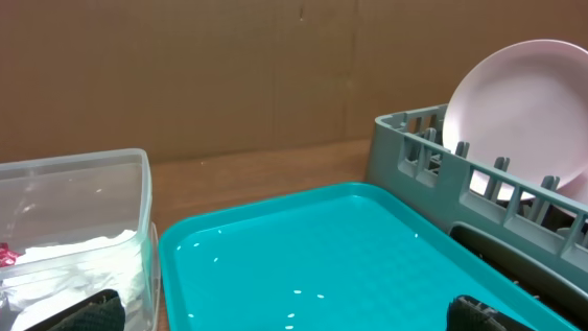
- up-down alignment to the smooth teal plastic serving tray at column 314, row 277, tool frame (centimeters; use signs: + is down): 15.8
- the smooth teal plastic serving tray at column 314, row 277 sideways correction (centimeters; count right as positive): 2.8
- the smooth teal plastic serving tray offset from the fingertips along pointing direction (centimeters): 19.7
